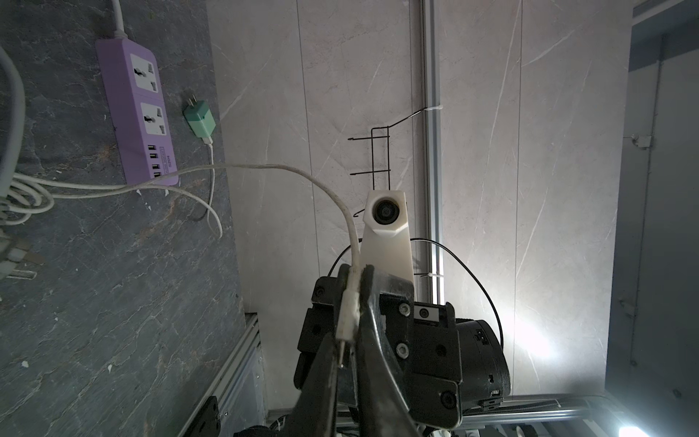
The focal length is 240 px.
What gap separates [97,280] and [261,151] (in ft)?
1.309

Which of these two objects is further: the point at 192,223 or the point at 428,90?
the point at 428,90

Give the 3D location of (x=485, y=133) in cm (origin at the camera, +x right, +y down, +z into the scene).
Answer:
(32.7, -16.9, 58.5)

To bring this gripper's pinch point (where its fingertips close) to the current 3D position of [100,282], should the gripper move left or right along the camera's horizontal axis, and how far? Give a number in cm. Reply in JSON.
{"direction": "left", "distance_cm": 26.1}

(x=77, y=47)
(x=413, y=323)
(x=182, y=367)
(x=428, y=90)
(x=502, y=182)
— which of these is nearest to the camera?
(x=413, y=323)

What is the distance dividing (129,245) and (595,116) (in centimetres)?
92.9

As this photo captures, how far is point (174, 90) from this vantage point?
385 millimetres

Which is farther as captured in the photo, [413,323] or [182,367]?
[182,367]

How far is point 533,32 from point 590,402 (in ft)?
2.907

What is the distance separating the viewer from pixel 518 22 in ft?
1.816

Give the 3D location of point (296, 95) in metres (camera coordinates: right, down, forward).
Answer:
(-0.123, -0.252, 0.578)

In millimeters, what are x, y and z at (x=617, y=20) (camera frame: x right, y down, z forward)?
(610, -399, 552)

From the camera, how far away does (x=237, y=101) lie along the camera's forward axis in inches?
22.74

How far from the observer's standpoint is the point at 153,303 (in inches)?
12.69

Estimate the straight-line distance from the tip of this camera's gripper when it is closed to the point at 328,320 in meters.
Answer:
0.074

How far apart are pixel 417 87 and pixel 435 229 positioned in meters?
0.317

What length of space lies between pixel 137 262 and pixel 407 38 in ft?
2.093

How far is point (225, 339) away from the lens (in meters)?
0.490

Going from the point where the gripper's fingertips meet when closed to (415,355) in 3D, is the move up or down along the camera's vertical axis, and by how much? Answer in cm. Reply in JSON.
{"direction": "down", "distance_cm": 2.8}

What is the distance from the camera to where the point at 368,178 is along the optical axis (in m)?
0.603

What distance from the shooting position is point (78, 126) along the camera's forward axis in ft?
0.799

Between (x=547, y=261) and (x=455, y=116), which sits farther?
(x=547, y=261)

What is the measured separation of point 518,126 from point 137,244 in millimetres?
758

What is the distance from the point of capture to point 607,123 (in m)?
0.580

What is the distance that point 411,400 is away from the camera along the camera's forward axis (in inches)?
4.88

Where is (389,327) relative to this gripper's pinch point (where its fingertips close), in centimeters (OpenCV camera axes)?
(2.3, 1.2, 4.2)

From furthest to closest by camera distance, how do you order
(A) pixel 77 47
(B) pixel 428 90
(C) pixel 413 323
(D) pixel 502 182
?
(D) pixel 502 182 → (B) pixel 428 90 → (A) pixel 77 47 → (C) pixel 413 323
